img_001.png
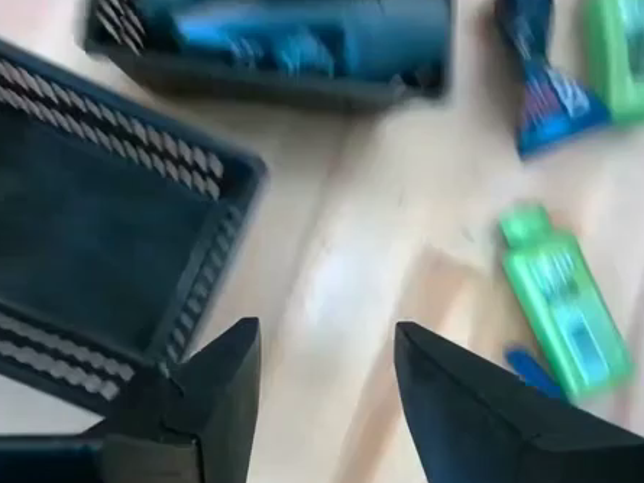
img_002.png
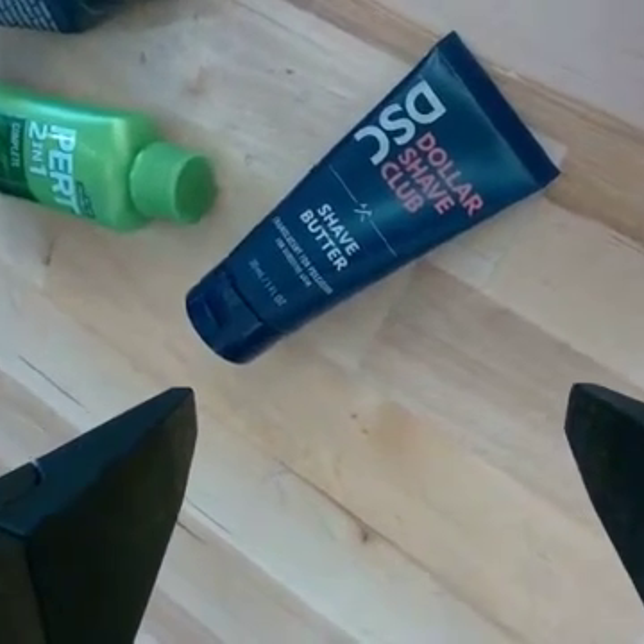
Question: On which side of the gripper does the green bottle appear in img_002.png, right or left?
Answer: left

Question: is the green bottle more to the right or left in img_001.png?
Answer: right

